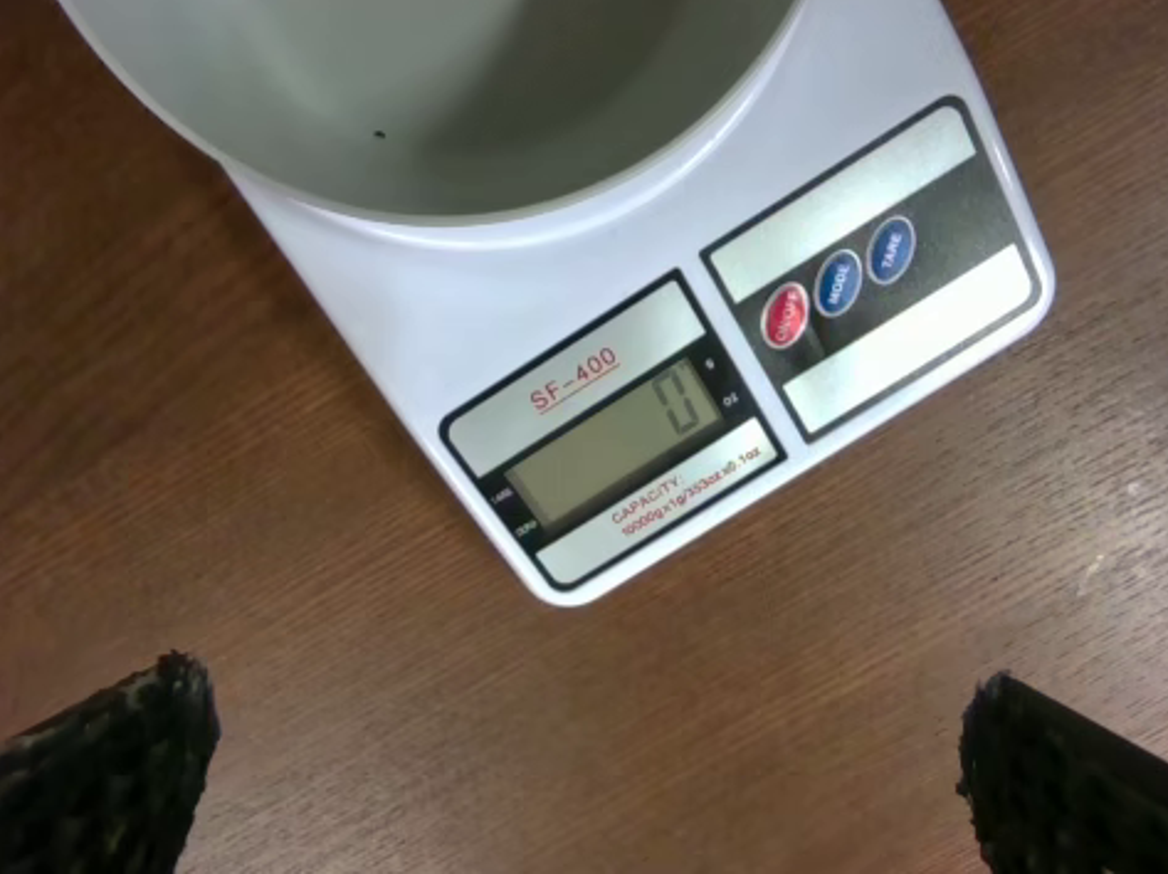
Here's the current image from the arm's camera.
Question: In the real world, how wide is the grey display?
Answer: 0.02 meters

Question: Compute the real length of the grey display.
A. 0.11 meters B. 0.22 meters C. 0.02 meters D. 0.05 meters
Answer: D.

Question: I'd like the distance from the camera to the grey display.
A. 0.20 meters B. 0.09 meters
Answer: A.

